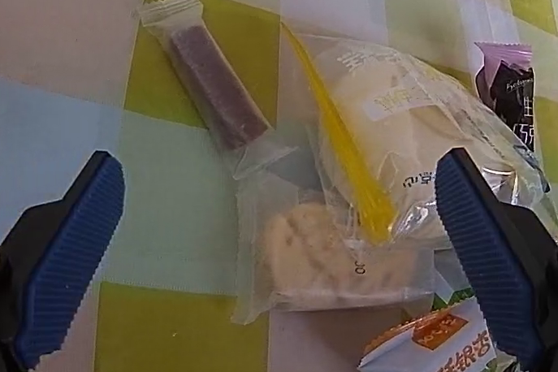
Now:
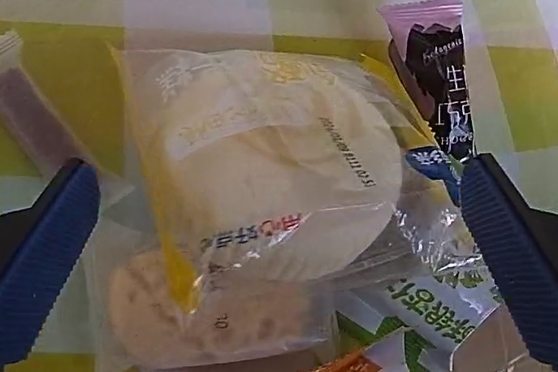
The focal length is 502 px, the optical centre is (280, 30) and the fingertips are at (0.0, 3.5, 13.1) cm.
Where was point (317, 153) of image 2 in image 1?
[463, 134]
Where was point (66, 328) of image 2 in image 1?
[209, 271]
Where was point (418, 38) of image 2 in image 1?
[505, 71]
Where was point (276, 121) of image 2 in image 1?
[440, 104]
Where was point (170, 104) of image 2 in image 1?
[359, 78]
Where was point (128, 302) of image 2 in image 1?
[285, 245]
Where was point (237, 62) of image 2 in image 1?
[399, 56]
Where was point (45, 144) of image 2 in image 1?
[226, 98]
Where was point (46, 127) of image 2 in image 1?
[227, 84]
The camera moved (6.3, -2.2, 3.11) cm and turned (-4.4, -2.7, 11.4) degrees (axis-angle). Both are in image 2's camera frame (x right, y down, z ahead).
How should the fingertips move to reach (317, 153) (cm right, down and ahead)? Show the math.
Match in image 1: (463, 134)
Lens distortion: too large to triangulate
Depth ~ 11.9 cm
Right of the camera = (x - centre x) * depth / focal length = (317 - 280) * 11.9 / 502 = 0.9 cm
Down from the camera = (y - centre y) * depth / focal length = (153 - 30) * 11.9 / 502 = 2.9 cm
Offset = (right, down, depth) - fingertips = (0.9, 2.9, 11.9) - (0.0, 3.5, 13.1) = (0.9, -0.6, -1.2) cm
Between the fingers? yes
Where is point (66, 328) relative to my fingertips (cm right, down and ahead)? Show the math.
Match in image 1: (209, 271)
Lens distortion: too large to triangulate
Depth ~ 12.1 cm
Right of the camera ~ -6.4 cm
Down from the camera ~ 9.0 cm
Offset = (right, down, depth) - fingertips = (-6.4, 9.0, 12.1) - (0.0, 3.5, 13.1) = (-6.4, 5.5, -1.0) cm
Between the fingers? no
